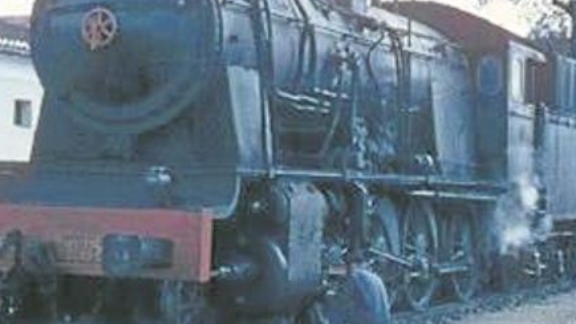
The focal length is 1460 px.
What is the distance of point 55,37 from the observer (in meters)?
12.6

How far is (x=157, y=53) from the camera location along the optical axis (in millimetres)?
12101

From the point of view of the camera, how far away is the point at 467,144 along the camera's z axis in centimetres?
1746

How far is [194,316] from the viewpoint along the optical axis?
12114 mm

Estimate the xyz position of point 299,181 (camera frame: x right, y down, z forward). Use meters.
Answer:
(0.10, 0.17, 12.70)

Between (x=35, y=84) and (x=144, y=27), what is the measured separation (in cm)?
1486

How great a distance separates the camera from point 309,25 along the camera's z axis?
13.4 meters

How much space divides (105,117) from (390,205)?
12.4 feet

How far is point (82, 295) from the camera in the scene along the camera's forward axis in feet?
39.9

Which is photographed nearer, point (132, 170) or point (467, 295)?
point (132, 170)

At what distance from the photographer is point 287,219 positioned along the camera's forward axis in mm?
12152

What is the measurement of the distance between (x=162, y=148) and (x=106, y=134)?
1.65 ft

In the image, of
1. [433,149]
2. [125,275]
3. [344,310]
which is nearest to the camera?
[125,275]

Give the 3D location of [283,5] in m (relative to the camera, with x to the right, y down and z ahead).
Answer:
(-0.04, -1.41, 13.16)

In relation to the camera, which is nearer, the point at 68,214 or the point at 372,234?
the point at 68,214

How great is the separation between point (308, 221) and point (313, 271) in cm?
47

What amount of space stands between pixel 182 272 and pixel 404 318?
191 inches

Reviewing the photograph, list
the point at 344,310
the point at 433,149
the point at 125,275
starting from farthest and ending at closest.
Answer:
the point at 433,149
the point at 344,310
the point at 125,275

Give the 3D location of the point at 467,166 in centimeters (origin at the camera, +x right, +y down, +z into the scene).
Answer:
(215, 6, 1738)

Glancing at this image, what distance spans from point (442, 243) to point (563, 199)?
4.08 meters

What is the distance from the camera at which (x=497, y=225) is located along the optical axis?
1824 cm

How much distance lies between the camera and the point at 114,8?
12.2 meters
